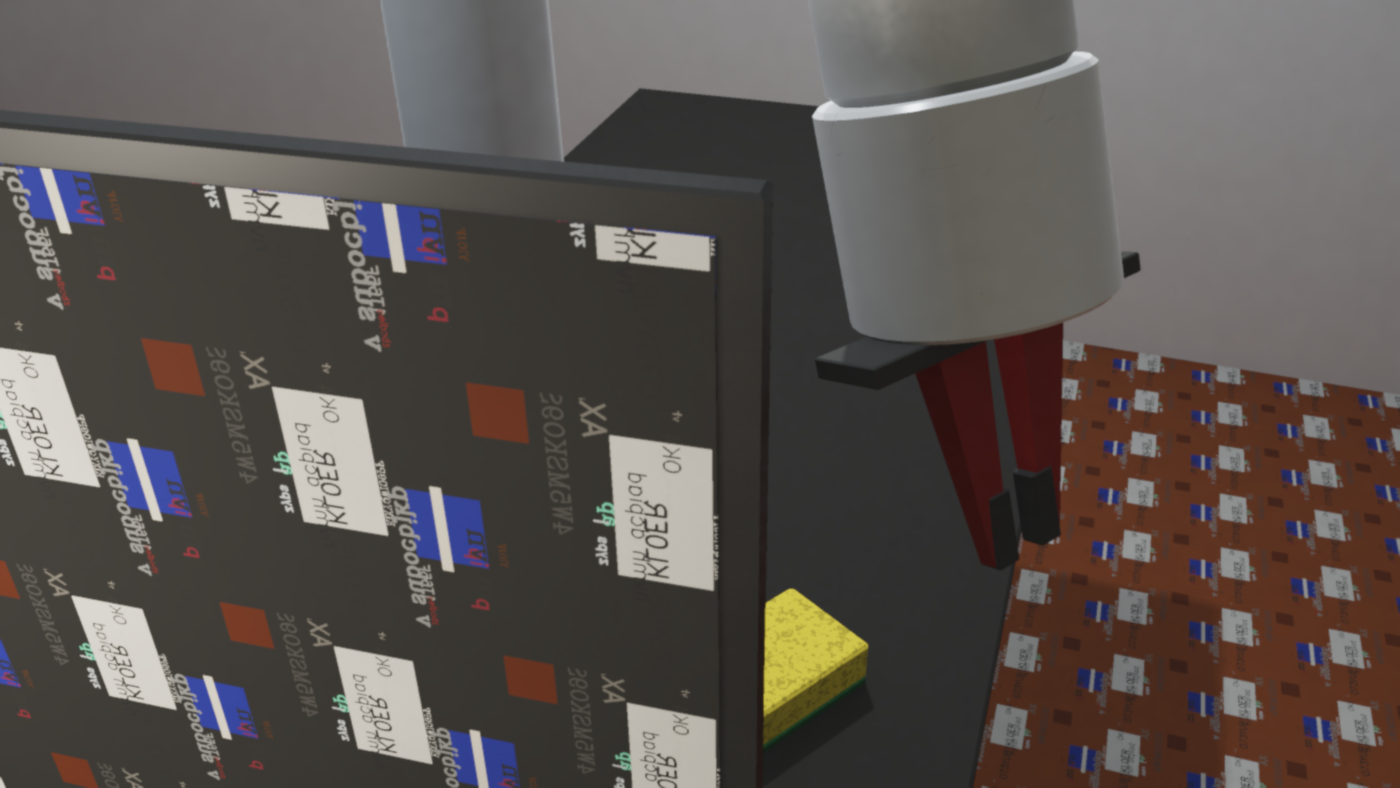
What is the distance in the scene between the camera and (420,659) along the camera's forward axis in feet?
1.04

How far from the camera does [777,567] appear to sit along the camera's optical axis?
2.868 feet

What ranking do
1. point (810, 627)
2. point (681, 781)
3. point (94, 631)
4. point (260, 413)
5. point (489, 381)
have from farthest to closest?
point (810, 627) → point (94, 631) → point (681, 781) → point (260, 413) → point (489, 381)

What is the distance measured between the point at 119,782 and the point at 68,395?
0.490 ft

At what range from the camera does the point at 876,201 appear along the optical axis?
31.2 cm

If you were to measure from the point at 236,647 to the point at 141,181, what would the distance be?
134mm

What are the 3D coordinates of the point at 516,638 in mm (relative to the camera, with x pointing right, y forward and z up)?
(-44, 302, -59)

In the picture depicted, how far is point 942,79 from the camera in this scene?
11.67 inches

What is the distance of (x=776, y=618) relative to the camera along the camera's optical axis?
783 mm

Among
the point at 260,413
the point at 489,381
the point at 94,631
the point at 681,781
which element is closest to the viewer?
the point at 489,381

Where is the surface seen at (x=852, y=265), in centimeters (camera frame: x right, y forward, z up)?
(4.0, 32.9, 3.4)

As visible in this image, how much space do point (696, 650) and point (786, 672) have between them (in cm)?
47.1

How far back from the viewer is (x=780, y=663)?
750 millimetres

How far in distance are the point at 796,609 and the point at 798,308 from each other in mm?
452

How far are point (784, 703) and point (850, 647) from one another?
6.0 centimetres

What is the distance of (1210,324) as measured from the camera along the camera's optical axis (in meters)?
2.82

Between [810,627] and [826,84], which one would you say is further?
[810,627]

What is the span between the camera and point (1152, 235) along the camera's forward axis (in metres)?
2.77

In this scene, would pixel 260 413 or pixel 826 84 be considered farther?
pixel 826 84

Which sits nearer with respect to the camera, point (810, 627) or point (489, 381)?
point (489, 381)

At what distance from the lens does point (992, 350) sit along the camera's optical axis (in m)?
1.11

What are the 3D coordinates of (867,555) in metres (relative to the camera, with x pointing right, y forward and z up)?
(0.118, 0.883, -0.114)

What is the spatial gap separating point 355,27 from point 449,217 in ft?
10.58
